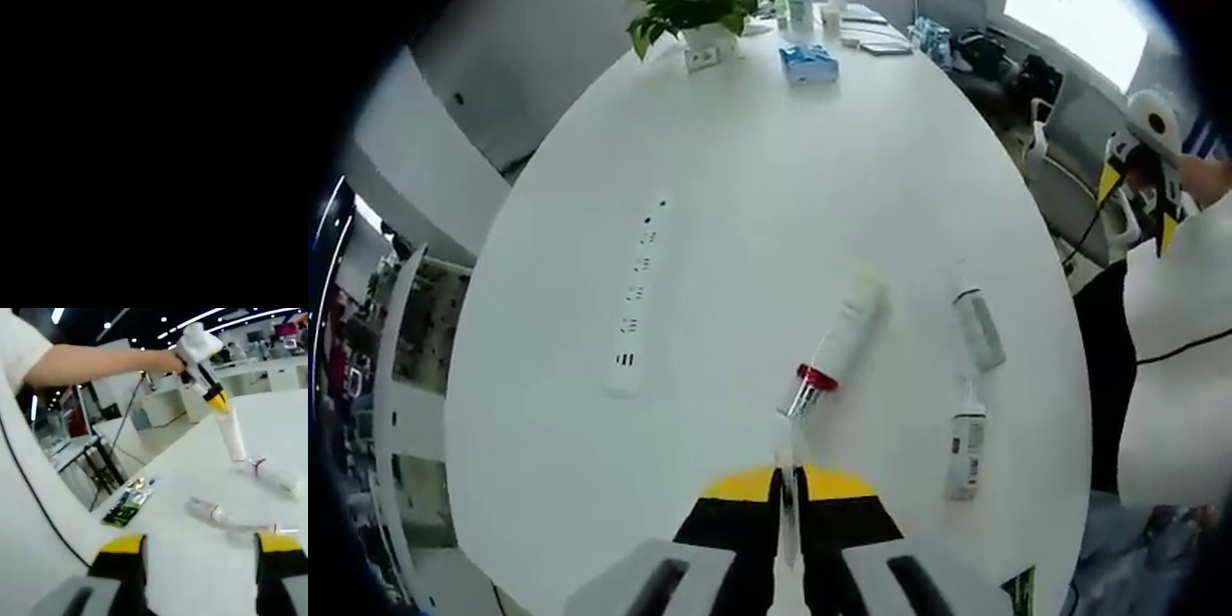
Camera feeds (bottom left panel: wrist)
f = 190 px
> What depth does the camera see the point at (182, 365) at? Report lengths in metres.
0.341 metres.
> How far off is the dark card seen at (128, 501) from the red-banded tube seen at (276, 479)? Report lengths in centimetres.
42.3 centimetres.
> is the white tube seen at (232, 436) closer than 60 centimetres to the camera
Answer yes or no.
Yes.
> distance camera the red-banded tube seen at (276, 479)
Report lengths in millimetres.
325 millimetres.
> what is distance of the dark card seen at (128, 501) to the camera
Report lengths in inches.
22.7 inches.
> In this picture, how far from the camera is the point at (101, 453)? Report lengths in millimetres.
951 millimetres.
